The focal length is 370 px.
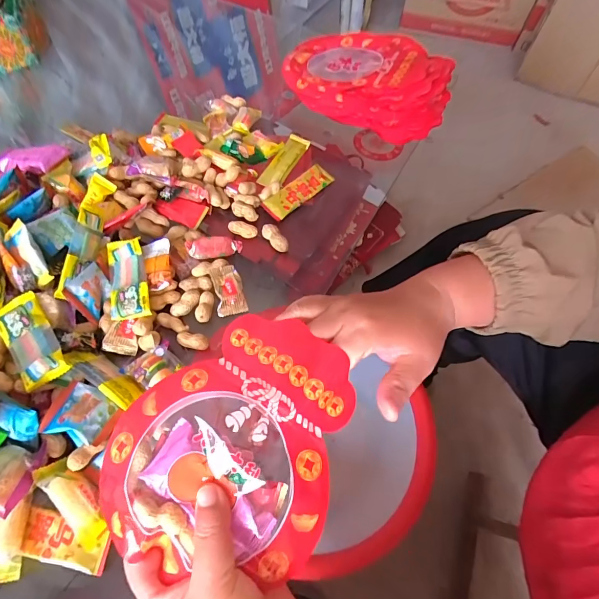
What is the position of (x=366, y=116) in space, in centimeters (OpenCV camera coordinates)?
(9.4, -25.9, 52.5)

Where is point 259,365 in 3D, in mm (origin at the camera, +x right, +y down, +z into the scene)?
(-30, 49, 274)

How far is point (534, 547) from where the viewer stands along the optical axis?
1.142 ft

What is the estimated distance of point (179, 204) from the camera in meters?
0.436

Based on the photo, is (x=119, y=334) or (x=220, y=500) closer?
(x=220, y=500)

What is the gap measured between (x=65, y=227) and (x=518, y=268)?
425mm

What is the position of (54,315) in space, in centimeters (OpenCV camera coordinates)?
(-23.1, 1.5, 34.2)

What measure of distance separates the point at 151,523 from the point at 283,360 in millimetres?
131

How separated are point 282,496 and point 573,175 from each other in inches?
54.20

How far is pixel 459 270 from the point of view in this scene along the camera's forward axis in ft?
1.115

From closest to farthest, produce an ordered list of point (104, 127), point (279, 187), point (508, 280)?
point (508, 280) → point (279, 187) → point (104, 127)

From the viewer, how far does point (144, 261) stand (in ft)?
1.256

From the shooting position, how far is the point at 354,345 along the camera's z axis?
27.7 cm

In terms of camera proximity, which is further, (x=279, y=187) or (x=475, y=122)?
(x=475, y=122)

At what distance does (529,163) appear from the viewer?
118.1 cm

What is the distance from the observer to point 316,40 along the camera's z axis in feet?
1.866

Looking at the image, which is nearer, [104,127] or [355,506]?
[355,506]

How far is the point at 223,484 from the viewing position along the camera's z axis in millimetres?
248

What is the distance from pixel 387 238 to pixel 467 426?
48.7 cm

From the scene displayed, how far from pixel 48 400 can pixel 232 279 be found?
20.3cm

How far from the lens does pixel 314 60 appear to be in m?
0.551

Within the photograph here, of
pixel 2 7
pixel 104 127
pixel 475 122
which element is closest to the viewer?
pixel 2 7

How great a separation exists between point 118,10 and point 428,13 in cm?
103.9
